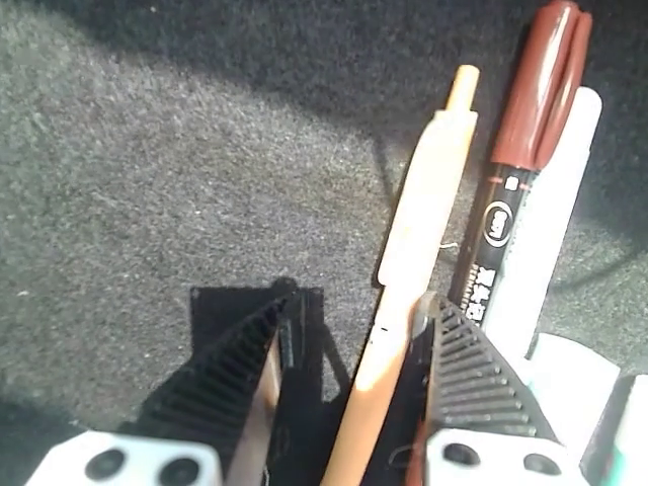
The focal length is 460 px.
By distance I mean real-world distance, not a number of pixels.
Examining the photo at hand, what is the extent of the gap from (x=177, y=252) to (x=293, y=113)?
51 mm

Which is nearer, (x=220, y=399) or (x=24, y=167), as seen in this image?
(x=220, y=399)

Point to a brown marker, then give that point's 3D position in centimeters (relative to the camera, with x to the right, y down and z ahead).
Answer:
[527,142], at (5.0, -2.6, 12.0)

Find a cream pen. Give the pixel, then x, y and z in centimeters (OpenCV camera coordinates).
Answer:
[430,203], at (2.6, -1.1, 12.5)

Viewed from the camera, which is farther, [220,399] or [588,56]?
[588,56]

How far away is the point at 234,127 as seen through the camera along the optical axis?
12.6cm

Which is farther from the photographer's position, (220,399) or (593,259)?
(593,259)

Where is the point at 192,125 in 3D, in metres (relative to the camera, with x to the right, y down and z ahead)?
(-0.039, -0.032, 0.126)

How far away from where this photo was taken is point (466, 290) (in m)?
0.130

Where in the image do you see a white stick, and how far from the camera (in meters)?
[552,224], 0.124 meters

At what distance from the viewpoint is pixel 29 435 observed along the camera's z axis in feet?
0.440

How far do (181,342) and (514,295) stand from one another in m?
0.095

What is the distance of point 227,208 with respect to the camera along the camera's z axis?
0.420 ft

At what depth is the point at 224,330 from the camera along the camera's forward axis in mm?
134

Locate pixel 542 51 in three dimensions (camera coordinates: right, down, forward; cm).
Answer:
(5.3, -5.0, 11.8)

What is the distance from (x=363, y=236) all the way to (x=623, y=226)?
75 millimetres

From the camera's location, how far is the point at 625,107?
0.128 metres

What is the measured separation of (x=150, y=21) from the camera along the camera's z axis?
0.122 metres

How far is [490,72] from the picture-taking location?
127 millimetres

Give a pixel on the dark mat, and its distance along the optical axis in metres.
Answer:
(153, 152), 0.126 metres

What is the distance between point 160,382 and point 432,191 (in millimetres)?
96
